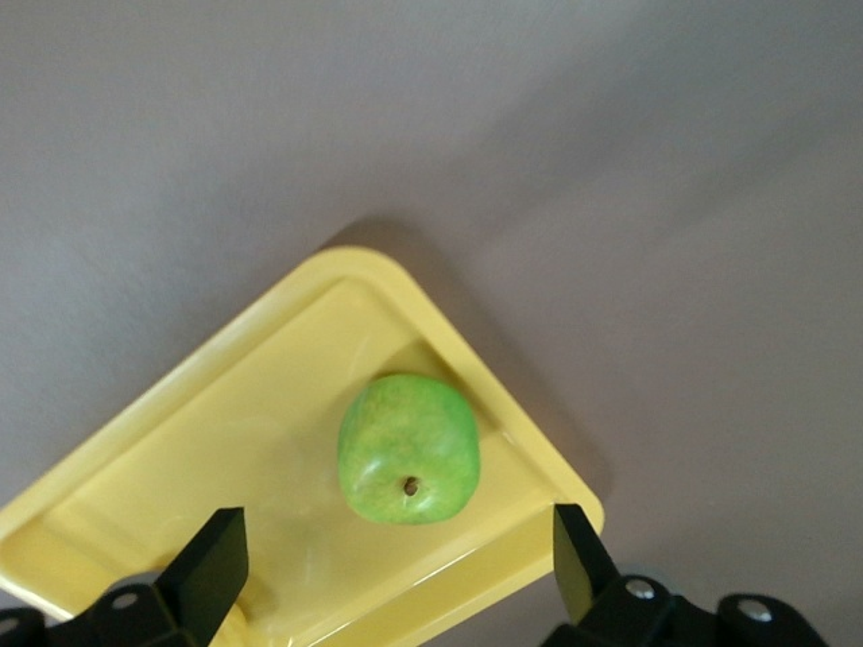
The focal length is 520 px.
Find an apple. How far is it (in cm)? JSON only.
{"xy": [409, 449], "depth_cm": 26.9}
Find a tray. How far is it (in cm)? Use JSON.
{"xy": [256, 418], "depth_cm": 32.0}
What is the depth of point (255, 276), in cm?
28.5
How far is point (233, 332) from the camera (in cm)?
26.2
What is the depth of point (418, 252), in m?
0.284
